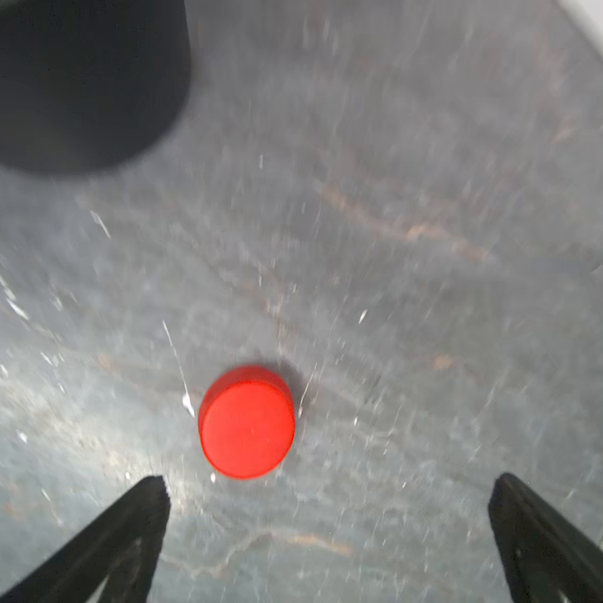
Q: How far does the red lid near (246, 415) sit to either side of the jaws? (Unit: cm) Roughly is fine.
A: Left 6 centimetres
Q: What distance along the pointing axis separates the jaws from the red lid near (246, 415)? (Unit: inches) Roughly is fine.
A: 4 inches
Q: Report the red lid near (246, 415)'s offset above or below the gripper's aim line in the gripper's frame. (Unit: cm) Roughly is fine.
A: Down 8 centimetres
